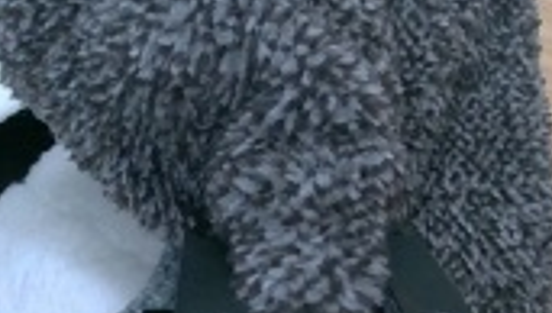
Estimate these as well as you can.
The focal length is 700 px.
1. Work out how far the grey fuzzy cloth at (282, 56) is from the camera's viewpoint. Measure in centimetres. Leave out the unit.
8.9
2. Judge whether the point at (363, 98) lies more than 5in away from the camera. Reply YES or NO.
NO
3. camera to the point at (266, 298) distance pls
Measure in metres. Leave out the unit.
0.080
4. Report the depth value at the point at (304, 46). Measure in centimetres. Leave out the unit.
8.9
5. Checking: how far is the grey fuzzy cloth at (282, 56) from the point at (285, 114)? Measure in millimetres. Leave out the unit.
7
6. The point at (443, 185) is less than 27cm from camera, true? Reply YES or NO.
YES
